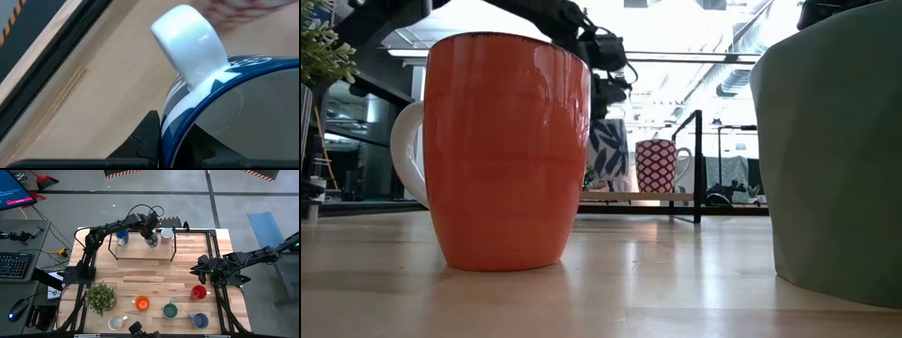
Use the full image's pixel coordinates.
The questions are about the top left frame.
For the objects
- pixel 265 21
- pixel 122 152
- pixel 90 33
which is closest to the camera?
pixel 122 152

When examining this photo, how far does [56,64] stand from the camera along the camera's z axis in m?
0.22

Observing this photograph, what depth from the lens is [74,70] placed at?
21.6cm

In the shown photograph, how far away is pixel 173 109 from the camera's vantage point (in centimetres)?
8.8

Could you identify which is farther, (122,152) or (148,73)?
(148,73)

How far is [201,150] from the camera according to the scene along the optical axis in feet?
0.21

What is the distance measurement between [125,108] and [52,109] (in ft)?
0.27

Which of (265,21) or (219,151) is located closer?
(219,151)

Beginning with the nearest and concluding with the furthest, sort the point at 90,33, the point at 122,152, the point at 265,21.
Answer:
the point at 122,152 < the point at 265,21 < the point at 90,33

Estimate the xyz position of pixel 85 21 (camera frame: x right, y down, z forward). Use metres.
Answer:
(-0.072, -0.070, 0.222)

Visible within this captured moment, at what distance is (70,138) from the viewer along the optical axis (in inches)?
7.74

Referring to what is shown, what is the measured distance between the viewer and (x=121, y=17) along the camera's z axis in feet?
0.70

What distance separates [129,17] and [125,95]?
0.08 meters

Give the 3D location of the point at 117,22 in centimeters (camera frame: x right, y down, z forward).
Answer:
(-3.5, -6.6, 21.4)

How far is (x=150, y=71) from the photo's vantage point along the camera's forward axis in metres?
0.20

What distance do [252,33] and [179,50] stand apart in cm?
15.1

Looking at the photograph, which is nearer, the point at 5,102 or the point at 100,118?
the point at 100,118

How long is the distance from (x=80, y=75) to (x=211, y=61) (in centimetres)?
16.1

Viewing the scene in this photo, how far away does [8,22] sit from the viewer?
106.7 cm

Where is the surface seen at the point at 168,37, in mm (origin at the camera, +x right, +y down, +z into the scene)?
(8, -19, 79)

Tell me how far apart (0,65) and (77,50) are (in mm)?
1052

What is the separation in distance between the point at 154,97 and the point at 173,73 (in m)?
0.03

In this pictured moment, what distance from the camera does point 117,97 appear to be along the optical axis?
19.6 cm
